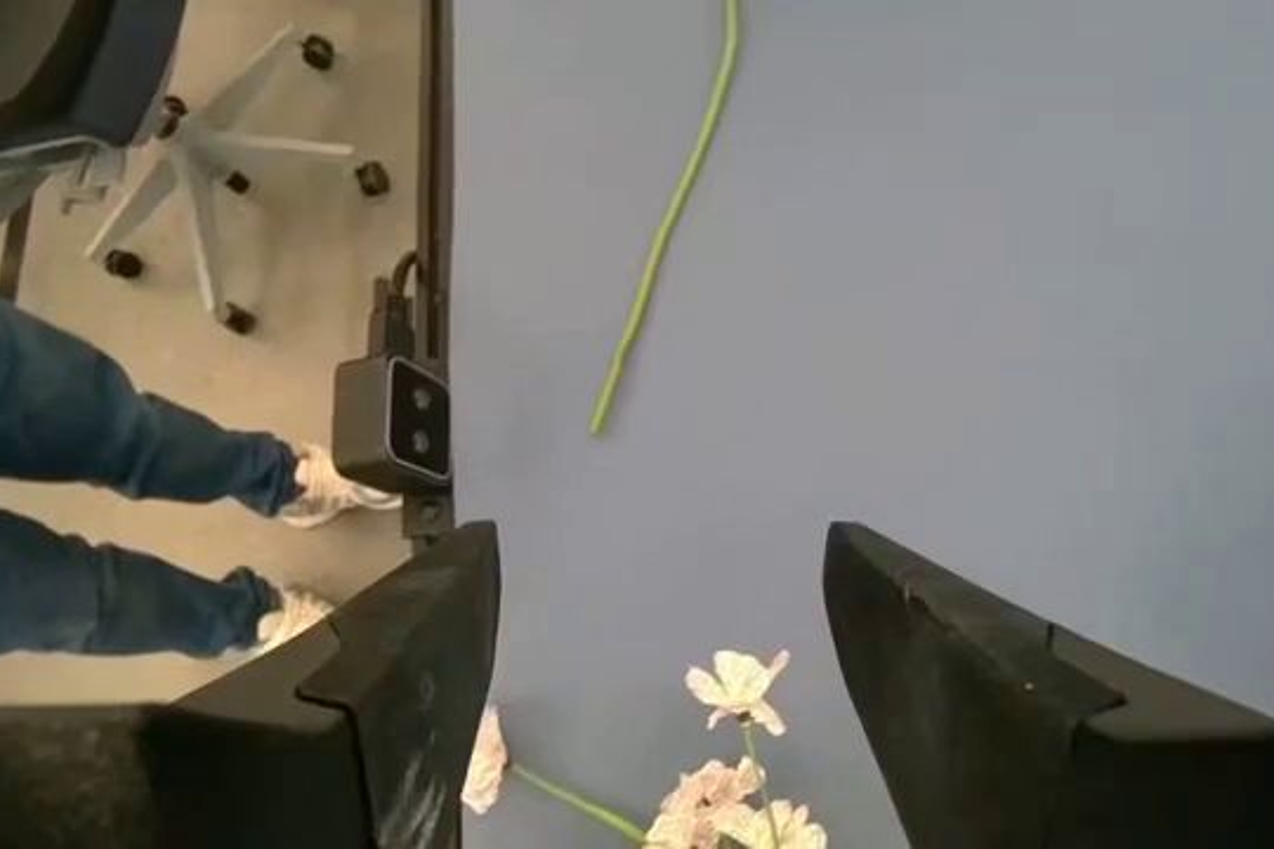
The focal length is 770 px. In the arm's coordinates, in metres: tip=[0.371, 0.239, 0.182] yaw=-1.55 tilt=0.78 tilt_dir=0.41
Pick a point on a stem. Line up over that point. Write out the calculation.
Stem: pixel (598, 812)
Spot straight below the gripper: (807, 641)
Offset right in the image ≈ -0.078 m
Offset up in the image ≈ -0.058 m
Image right, in the arm's axes = (cos(yaw), sin(yaw)) = (cos(-1.55), sin(-1.55)) = (0.021, -1.000)
Image up, in the arm's axes = (-sin(yaw), cos(yaw)) = (1.000, 0.021)
Move = offset right × image right + offset up × image up = -0.078 × (0.021, -1.000) + (-0.058) × (1.000, 0.021) = (-0.060, 0.077) m
Goal = tip + move = (0.371, 0.239) + (-0.060, 0.077) = (0.311, 0.316) m
Length of the move = √((-0.060)² + 0.077²) = 0.098 m
Lined up before the move (within 0.02 m)? 0.098 ≥ 0.02, so no
